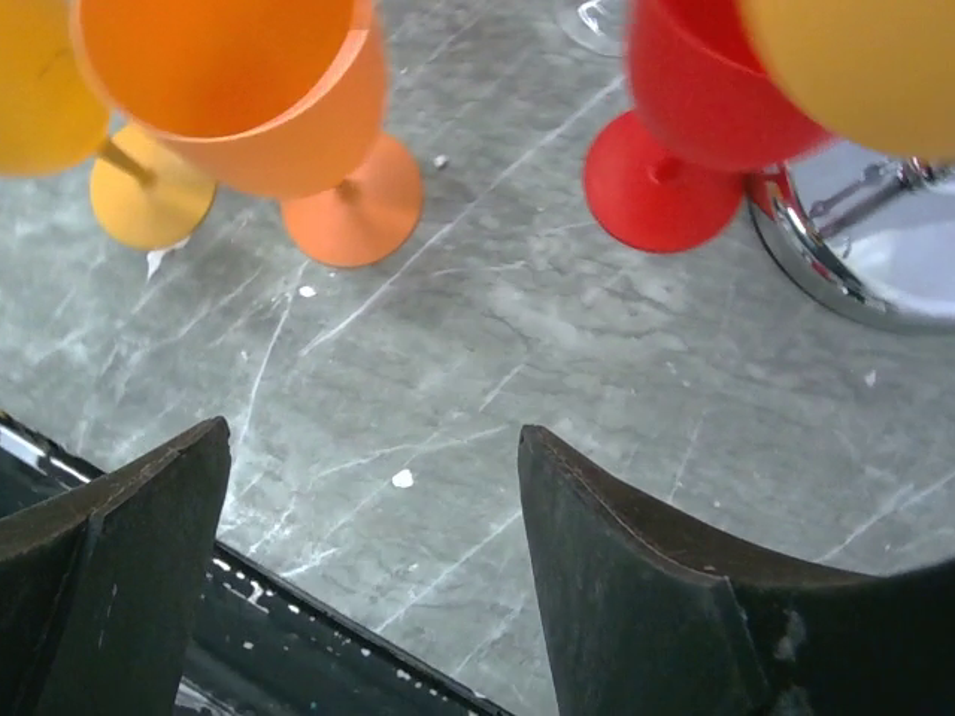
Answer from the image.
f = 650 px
Gripper aimed at the red goblet near (711, 127), within 4 centimeters?

No.

How much farther forward along the gripper's pointing direction is the red goblet near (711, 127) than the fingertips in cm?

8.5

